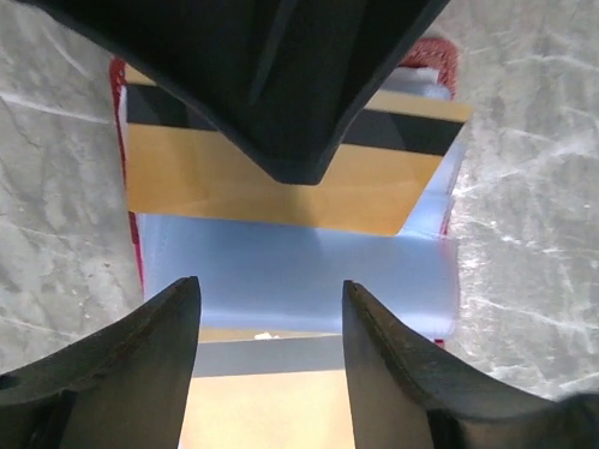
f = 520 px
camera-to-surface at [555, 378] distance:
0.197 metres.
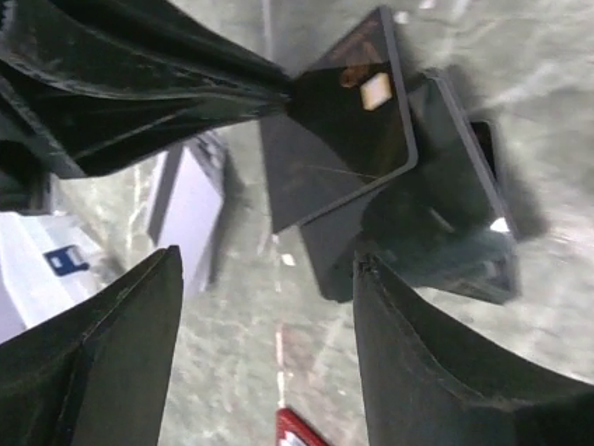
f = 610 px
camera-to-surface at [18, 209] distance:
0.206 metres.
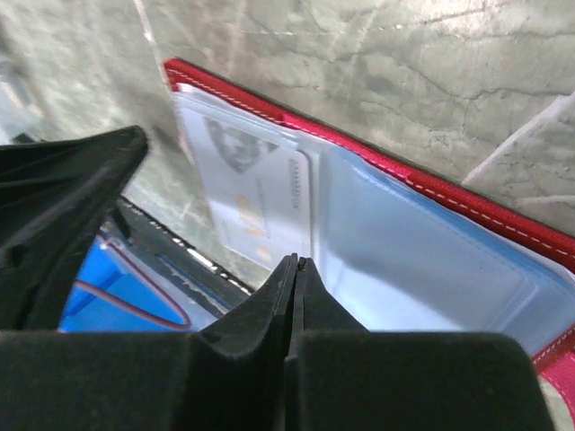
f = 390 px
camera-to-surface at [76, 59] distance:
0.209 metres.
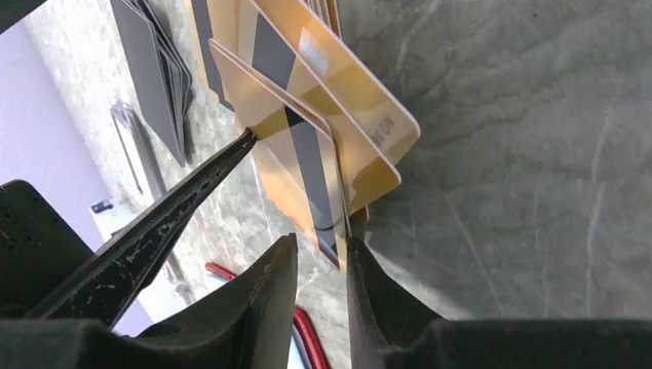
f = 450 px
camera-to-surface at [159, 158] distance:
0.354 metres.
